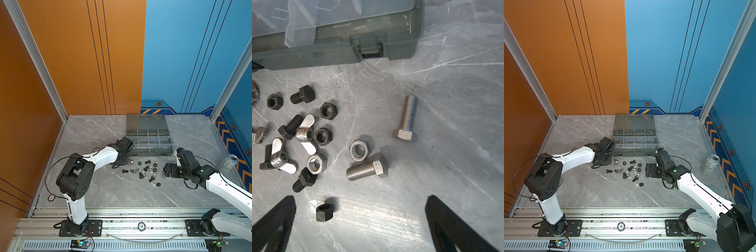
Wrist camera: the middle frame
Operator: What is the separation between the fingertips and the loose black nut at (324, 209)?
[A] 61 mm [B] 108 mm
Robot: B
